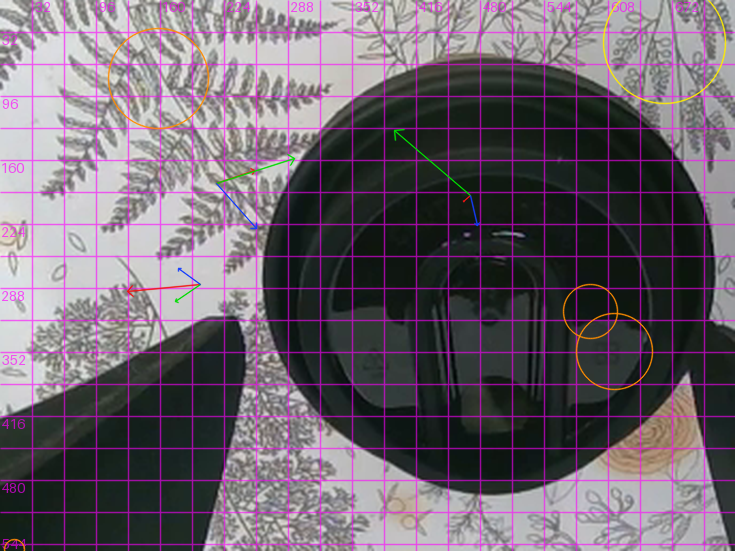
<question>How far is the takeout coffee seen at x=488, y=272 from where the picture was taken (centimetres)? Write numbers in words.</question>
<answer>Fourteen centimetres</answer>
